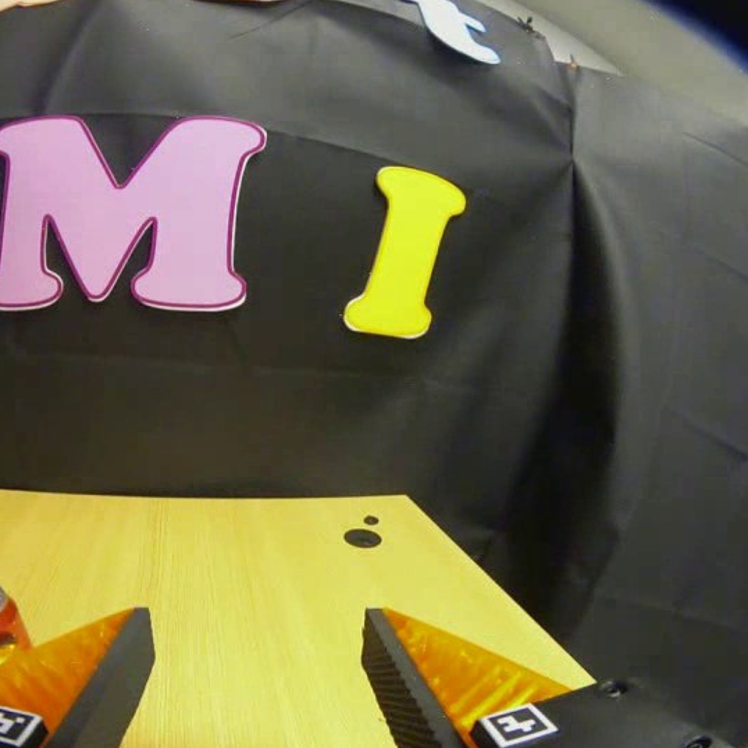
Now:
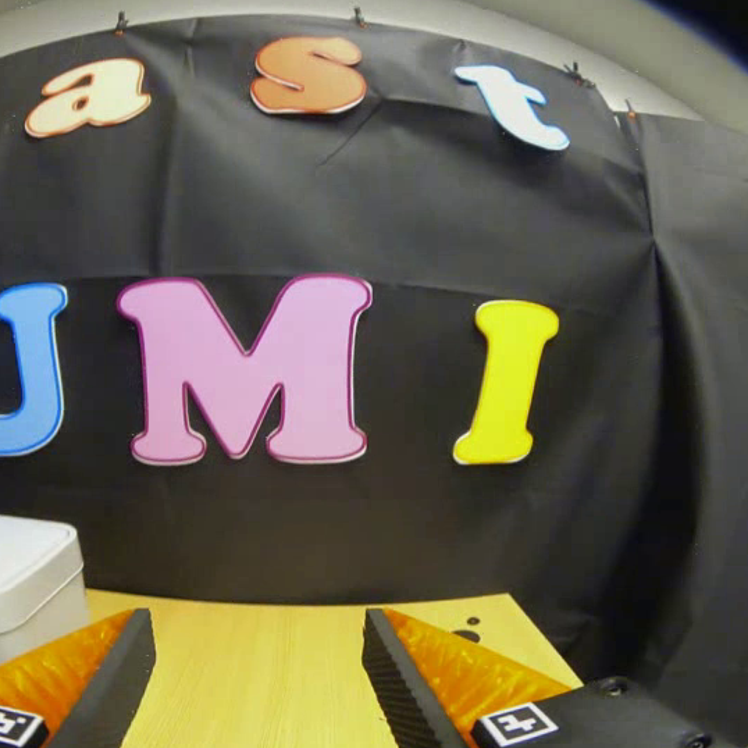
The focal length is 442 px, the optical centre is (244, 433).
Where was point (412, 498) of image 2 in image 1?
[295, 367]
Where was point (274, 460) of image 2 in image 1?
[139, 306]
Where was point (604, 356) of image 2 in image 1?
[511, 250]
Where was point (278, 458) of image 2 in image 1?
[144, 302]
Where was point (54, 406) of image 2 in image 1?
out of view
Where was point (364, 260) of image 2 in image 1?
[264, 112]
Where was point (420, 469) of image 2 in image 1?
[305, 330]
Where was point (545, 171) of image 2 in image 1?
[471, 77]
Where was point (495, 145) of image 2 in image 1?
[423, 47]
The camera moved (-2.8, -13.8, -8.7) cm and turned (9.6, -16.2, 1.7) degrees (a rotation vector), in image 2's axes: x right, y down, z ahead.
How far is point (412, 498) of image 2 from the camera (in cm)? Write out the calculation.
Same point in image 1: (295, 367)
Lens distortion: too large to triangulate
Estimated depth ≈ 71.1 cm
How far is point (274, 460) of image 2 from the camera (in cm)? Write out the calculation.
Same point in image 1: (139, 306)
Lens distortion: too large to triangulate
Estimated depth ≈ 69.9 cm
